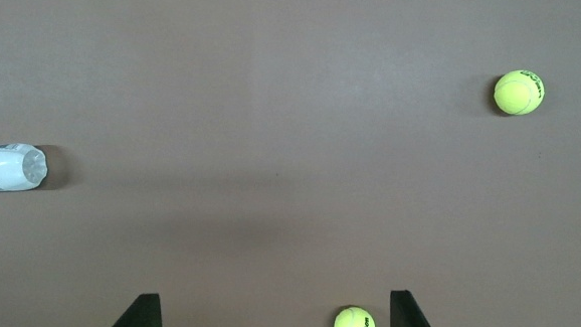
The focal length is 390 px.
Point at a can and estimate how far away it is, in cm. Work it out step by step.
Position in the image: (8, 166)
Edges: (11, 144), (13, 190)
Apparent size = √((13 − 11)² + (190 − 144)²) = 46 px
Real size ≈ 7.2 cm
Depth = focal length × real size ÷ apparent size = 390 × 7.2 ÷ 46 = 61.0 cm
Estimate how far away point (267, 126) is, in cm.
63.5
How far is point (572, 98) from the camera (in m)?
0.616
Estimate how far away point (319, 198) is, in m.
0.646
